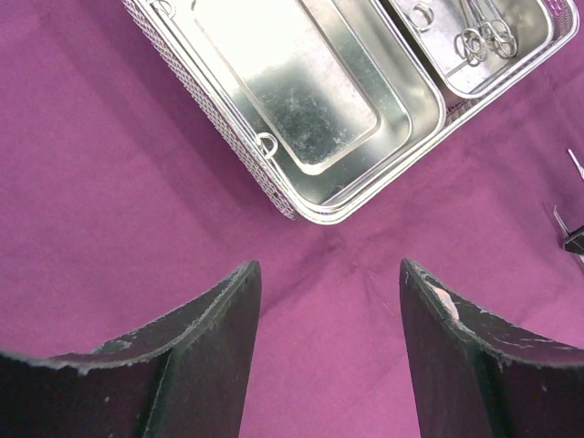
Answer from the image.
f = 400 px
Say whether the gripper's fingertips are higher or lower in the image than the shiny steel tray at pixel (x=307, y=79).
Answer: Lower
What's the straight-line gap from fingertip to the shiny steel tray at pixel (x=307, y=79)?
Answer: Roughly 24.1 centimetres
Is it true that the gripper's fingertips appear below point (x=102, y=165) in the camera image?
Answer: Yes
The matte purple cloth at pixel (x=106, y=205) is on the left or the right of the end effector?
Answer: Left
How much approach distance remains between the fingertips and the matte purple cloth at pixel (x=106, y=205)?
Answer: Roughly 11.2 centimetres
